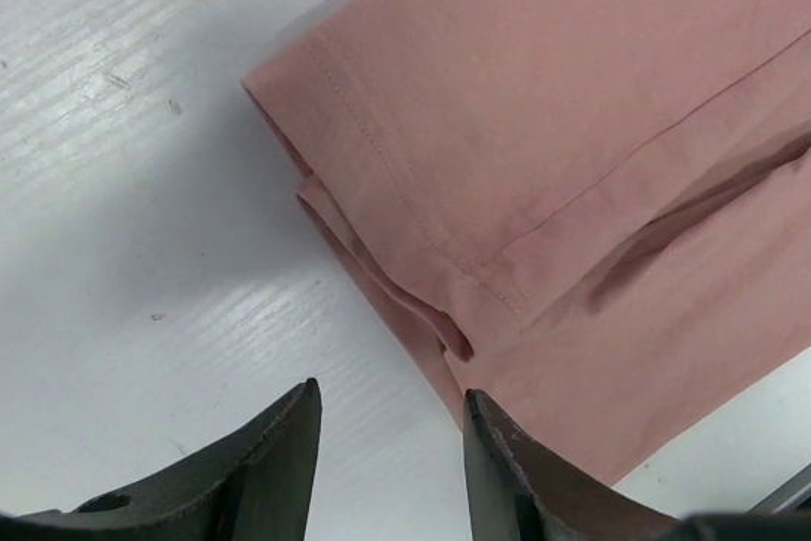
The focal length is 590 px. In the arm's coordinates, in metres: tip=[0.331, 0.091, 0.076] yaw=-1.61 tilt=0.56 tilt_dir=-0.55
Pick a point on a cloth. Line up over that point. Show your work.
Cloth: at (604, 186)
Going straight down, the gripper lands at: (343, 309)
Error right in the picture ~ 0.093 m
Error up in the picture ~ 0.042 m
Picture right, in the arm's axes = (cos(yaw), sin(yaw)) = (cos(-1.61), sin(-1.61)) = (-0.039, -0.999)
Picture up, in the arm's axes = (-sin(yaw), cos(yaw)) = (0.999, -0.039)
Move = error right * picture right + error up * picture up = 0.093 * (-0.039, -0.999) + 0.042 * (0.999, -0.039) = (0.038, -0.095) m
Target = tip + move = (0.331, 0.091) + (0.038, -0.095) = (0.369, -0.004) m
Length of the move = sqrt(0.038**2 + (-0.095)**2) = 0.102 m
Lined up to begin with (within 0.02 m)? 0.102 >= 0.02, so no
